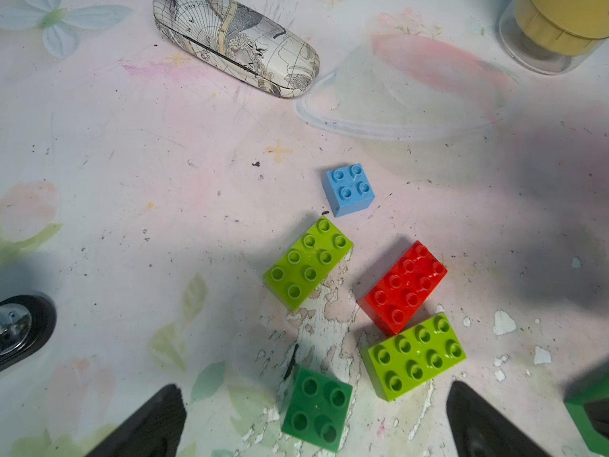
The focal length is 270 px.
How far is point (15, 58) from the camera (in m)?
0.243
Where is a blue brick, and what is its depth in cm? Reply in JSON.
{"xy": [349, 189], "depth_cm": 21.5}
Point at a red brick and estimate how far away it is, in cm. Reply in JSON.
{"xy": [404, 287], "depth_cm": 19.7}
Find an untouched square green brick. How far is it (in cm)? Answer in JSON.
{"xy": [318, 409], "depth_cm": 14.5}
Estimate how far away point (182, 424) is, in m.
0.093
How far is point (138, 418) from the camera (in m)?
0.075
